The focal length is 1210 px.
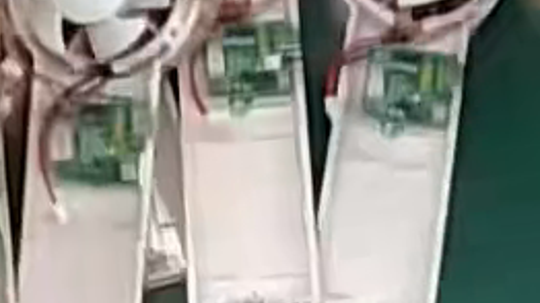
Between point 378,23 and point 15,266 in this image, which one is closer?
point 15,266

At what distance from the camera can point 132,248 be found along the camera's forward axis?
0.390 m

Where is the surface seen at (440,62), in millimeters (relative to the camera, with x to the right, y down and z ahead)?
(59, -31, 428)

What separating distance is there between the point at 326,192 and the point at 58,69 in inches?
3.88

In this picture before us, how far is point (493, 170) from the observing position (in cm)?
52.4

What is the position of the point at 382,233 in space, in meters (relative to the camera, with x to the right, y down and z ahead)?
(0.041, 0.030, 0.443)

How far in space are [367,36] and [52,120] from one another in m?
0.124

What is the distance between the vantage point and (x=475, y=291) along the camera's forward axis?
1.728 ft

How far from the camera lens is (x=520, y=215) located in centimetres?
51.8

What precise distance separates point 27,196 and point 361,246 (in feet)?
0.410

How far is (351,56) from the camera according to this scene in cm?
42.8

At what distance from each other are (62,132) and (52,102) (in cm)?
1.1

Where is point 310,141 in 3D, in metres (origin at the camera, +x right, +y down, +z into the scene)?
(0.014, -0.004, 0.413)

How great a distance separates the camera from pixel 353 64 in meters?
0.428

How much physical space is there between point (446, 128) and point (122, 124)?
0.112 m

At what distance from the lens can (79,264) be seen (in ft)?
1.284

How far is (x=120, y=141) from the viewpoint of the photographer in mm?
388

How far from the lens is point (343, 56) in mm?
427

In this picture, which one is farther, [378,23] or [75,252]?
[378,23]
